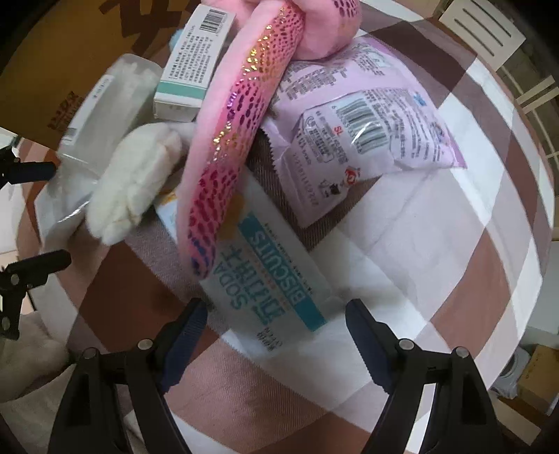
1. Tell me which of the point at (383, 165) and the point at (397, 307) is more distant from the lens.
The point at (397, 307).
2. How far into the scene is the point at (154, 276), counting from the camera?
~5.0 in.
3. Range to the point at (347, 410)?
~4.8 in.
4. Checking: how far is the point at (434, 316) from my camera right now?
~4.7 in.
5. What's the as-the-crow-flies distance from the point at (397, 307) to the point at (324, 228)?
~2.9 in.
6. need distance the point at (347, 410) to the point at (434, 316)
~3.9 in.
